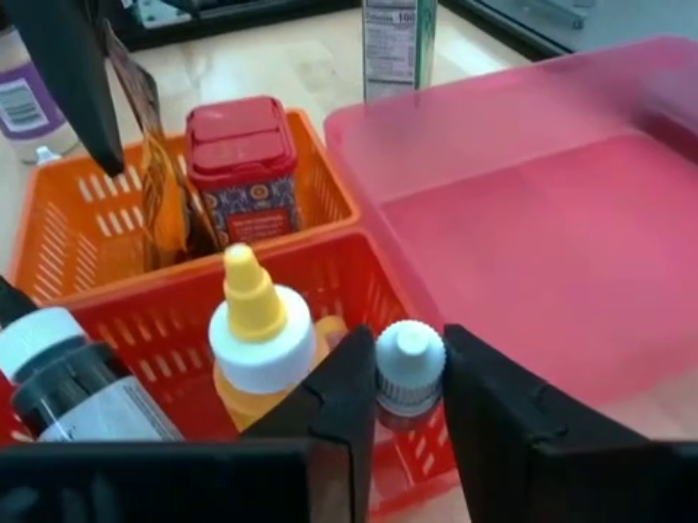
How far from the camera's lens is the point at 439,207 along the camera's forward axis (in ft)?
0.991

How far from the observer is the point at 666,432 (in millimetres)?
194

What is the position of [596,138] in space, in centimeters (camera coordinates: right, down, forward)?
(18.1, -9.0, 33.9)

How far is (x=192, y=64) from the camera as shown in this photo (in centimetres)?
47.7

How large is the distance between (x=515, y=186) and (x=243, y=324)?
9.58 inches

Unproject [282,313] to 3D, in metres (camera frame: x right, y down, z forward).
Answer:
(-0.017, 0.014, 0.124)

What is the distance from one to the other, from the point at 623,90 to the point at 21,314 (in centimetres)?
36.7

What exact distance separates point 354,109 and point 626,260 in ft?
0.575

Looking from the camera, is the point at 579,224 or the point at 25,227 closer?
the point at 25,227

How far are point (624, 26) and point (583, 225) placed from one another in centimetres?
285.2

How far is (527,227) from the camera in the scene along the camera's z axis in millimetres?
285

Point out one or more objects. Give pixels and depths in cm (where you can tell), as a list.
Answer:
- red mesh basket [167,327]
- big flat pink-red tray [589,233]: 27.8 cm
- small white-capped bottle [409,362]: 9.6 cm
- small red-lidded jar [240,167]: 20.1 cm
- orange mesh basket [66,218]

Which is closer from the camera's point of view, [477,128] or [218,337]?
[218,337]

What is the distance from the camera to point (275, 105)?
0.235 m

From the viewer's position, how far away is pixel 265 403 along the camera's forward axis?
13.1 centimetres

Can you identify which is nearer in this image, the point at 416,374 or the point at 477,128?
the point at 416,374

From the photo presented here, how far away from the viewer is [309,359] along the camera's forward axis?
0.430ft

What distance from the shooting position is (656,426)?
196 mm
